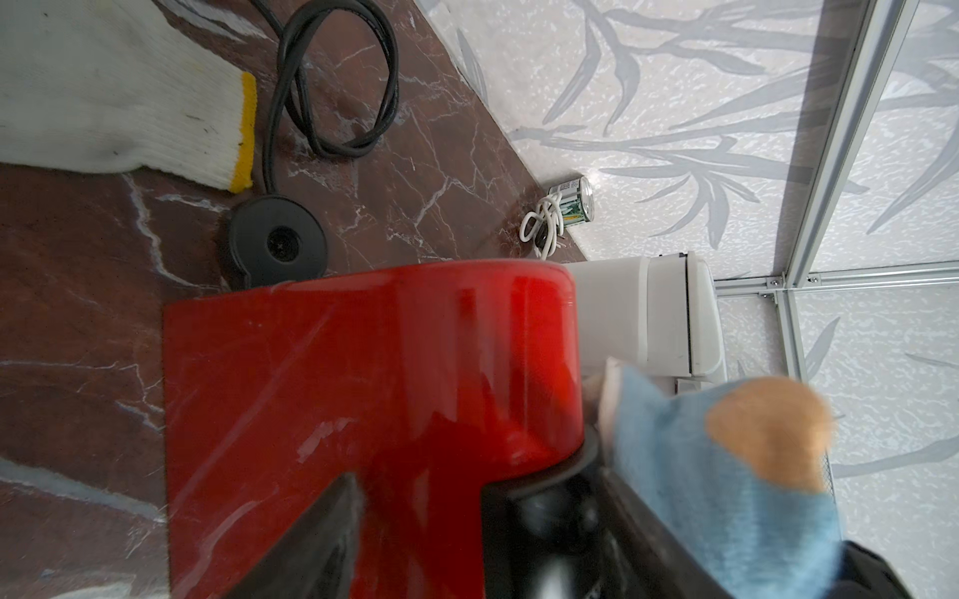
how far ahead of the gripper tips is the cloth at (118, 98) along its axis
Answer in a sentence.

To be level with the cloth at (118, 98), the gripper must still advance 12.2 centimeters.

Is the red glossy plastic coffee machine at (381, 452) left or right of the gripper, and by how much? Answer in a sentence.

For the fingers to line up with the red glossy plastic coffee machine at (381, 452), the hand should shift 2.7 centimeters left.

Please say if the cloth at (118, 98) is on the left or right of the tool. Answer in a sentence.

Measured against the claw, the cloth at (118, 98) lies left.

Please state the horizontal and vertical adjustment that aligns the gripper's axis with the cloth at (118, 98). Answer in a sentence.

To center the cloth at (118, 98) on the tool axis, the gripper moves 17.2 centimeters left and 9.5 centimeters up.

